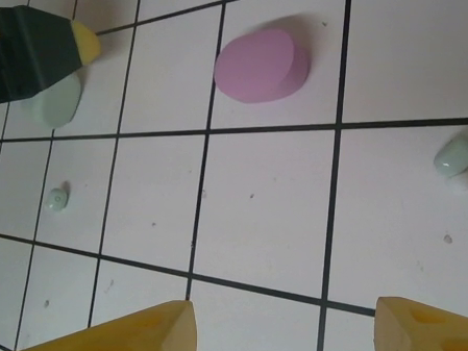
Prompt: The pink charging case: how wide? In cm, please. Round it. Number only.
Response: 4

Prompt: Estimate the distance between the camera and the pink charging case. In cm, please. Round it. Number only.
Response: 25

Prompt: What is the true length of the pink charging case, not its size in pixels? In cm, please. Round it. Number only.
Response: 6

